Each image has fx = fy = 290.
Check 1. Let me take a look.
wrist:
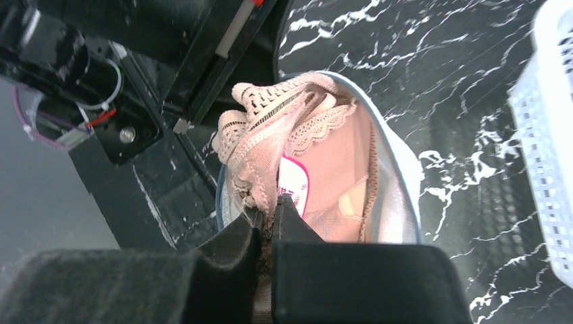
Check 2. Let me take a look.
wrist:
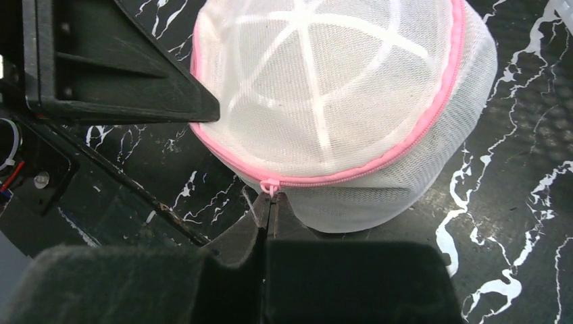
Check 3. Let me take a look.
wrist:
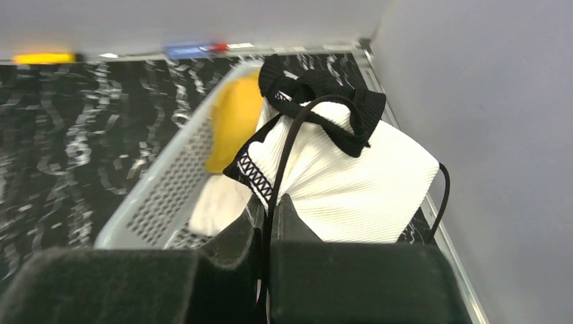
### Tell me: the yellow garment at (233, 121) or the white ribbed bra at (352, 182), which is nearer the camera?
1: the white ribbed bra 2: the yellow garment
1

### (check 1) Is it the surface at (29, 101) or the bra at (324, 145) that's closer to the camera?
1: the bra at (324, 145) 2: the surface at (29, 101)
1

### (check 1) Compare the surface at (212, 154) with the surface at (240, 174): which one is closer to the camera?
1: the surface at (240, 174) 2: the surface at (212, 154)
1

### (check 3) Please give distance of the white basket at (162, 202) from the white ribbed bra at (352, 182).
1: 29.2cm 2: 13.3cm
1

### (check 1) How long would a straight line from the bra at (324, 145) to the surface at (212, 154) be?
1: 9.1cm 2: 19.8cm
2

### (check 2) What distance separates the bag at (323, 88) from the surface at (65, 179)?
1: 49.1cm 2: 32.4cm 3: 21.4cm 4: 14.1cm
2

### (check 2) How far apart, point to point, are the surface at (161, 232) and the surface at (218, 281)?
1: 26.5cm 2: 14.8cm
1

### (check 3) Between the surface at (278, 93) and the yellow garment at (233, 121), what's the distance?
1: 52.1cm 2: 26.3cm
2

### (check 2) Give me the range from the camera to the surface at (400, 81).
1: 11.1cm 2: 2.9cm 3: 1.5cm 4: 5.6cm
1

